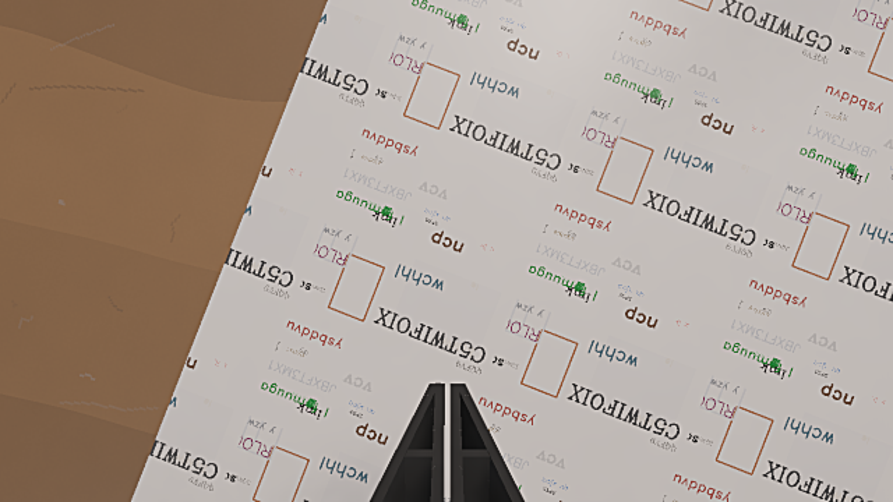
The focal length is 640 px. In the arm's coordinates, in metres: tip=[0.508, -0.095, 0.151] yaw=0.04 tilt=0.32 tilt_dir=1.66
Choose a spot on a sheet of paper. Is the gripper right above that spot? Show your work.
Sheet of paper: at (563, 257)
Spot straight below the gripper: (450, 368)
Error right in the image: about 0.031 m
Error up in the image: about 0.032 m
Image right, in the arm's axes = (cos(yaw), sin(yaw)) = (cos(0.04), sin(0.04)) = (0.999, 0.040)
Image up, in the arm's axes = (-sin(yaw), cos(yaw)) = (-0.040, 0.999)
Move = error right * image right + error up * image up = 0.031 * (0.999, 0.040) + 0.032 * (-0.040, 0.999) = (0.030, 0.033) m
Goal = tip + move = (0.508, -0.095) + (0.030, 0.033) = (0.538, -0.062) m
Distance to move = sqrt(0.030^2 + 0.033^2) = 0.045 m
Lined up (within 0.02 m)? 0.045 >= 0.02, so no
